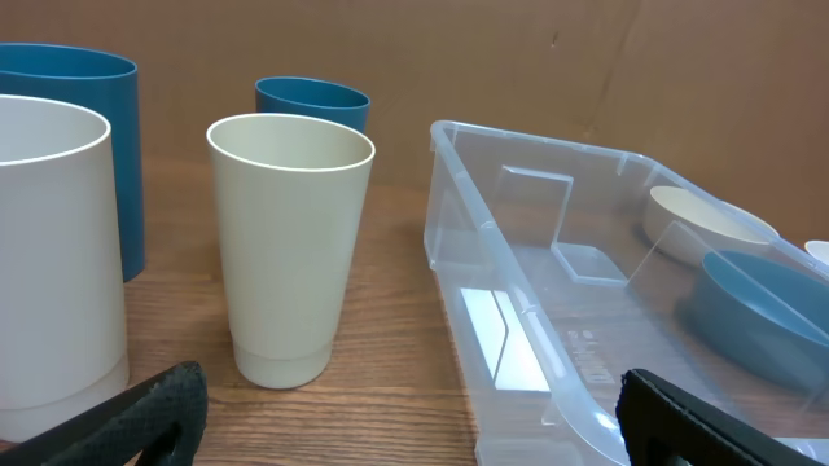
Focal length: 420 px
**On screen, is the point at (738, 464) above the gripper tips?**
No.

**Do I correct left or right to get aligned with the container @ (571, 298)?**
Right.

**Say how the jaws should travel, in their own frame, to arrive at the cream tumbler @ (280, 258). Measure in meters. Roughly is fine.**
Left 0.07 m, down 0.04 m, forward 0.12 m.

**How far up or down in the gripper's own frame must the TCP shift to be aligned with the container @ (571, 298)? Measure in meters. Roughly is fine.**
Down 0.18 m.

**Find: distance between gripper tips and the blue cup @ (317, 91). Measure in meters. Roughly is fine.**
~0.31 m.

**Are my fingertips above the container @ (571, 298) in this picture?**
No.

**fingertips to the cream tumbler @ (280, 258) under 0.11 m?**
No.

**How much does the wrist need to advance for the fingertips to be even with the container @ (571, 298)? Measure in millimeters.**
~301 mm.

